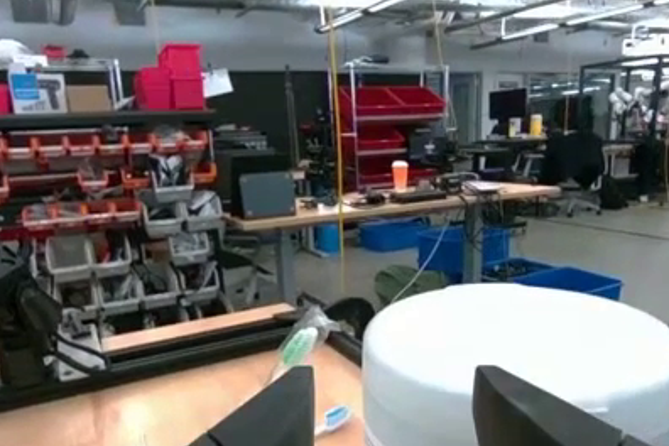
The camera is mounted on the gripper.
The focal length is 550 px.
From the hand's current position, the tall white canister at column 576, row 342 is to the right.
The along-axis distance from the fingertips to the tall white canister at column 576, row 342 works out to 66 mm.
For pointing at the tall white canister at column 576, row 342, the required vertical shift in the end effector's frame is down.
